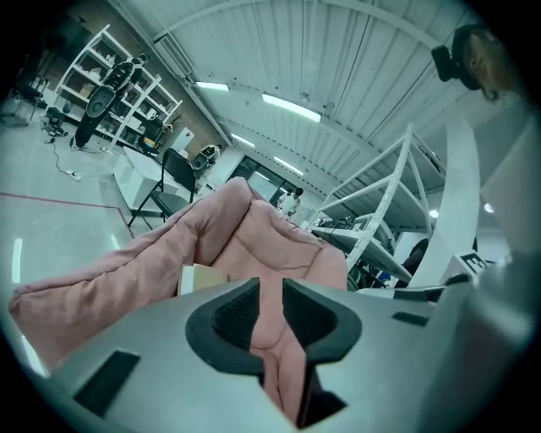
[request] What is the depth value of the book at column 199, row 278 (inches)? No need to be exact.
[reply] 10
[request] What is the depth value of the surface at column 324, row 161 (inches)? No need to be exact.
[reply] 140
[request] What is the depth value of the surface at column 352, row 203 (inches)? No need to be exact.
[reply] 53
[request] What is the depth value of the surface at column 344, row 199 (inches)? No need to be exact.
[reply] 54
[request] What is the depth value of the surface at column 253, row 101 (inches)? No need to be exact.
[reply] 109
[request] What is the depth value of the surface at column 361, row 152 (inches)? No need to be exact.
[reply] 89
